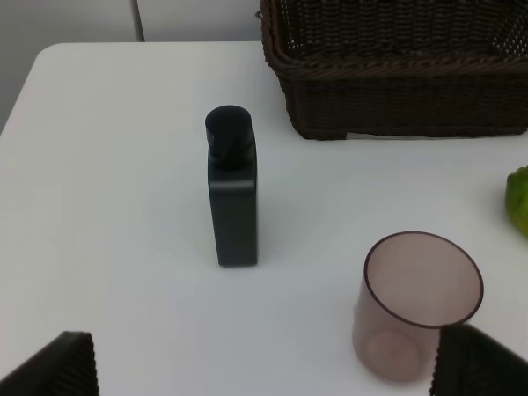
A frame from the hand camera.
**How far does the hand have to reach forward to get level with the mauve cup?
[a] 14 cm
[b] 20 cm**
[b] 20 cm

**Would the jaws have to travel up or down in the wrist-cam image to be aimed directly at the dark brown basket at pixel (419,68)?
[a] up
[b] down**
[a] up

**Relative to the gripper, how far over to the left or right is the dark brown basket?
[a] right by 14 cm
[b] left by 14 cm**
[a] right by 14 cm

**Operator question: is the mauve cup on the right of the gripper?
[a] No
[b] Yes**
[b] Yes

